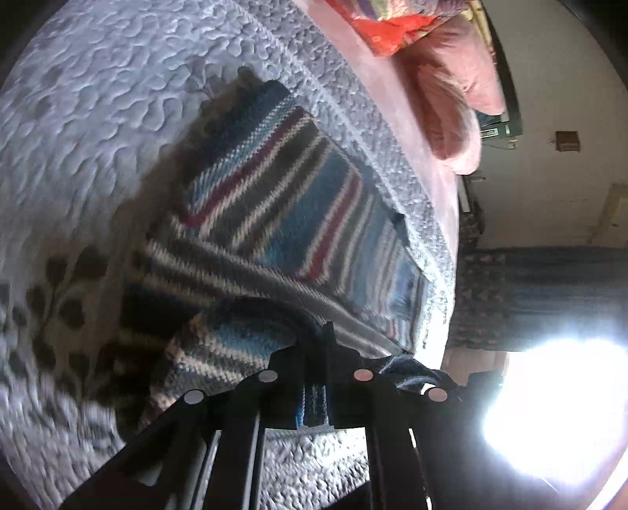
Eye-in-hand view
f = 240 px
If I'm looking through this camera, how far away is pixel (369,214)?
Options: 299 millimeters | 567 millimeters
299 millimeters
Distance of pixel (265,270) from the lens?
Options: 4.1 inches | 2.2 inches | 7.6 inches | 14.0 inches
7.6 inches
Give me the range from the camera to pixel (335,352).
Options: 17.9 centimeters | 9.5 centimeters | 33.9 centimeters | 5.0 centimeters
9.5 centimeters
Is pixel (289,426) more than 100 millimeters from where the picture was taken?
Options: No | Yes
No
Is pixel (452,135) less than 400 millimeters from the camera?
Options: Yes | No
No
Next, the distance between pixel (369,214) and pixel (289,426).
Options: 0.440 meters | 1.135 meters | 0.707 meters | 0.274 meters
0.274 meters
